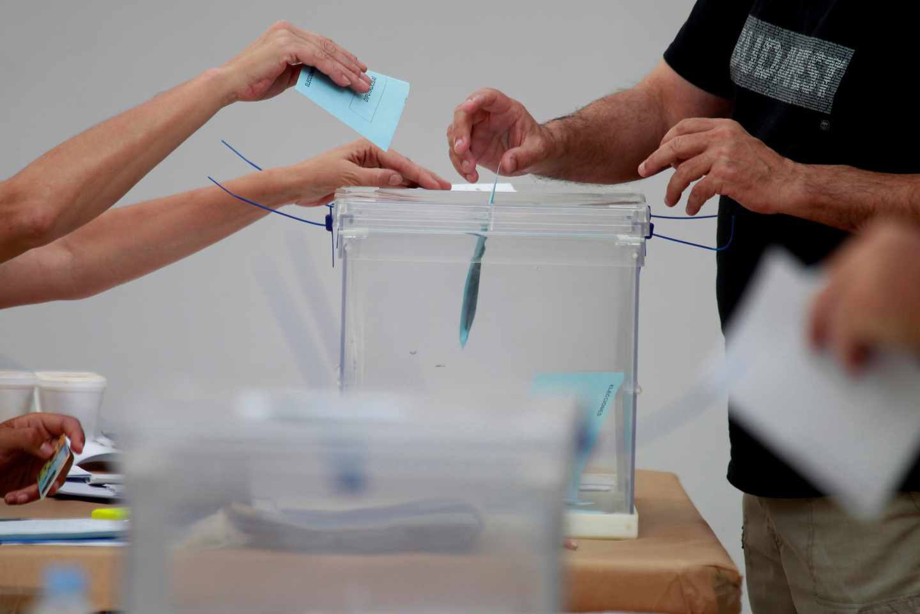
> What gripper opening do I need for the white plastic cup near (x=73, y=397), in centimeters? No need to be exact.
7cm
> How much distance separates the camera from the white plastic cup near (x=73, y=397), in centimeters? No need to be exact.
179cm
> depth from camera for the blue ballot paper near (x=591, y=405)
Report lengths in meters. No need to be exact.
1.43m
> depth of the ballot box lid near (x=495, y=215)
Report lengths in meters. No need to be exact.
1.47m
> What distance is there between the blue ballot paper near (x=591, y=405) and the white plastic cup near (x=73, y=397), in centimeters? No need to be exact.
76cm
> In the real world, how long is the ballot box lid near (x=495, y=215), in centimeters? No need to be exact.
35cm
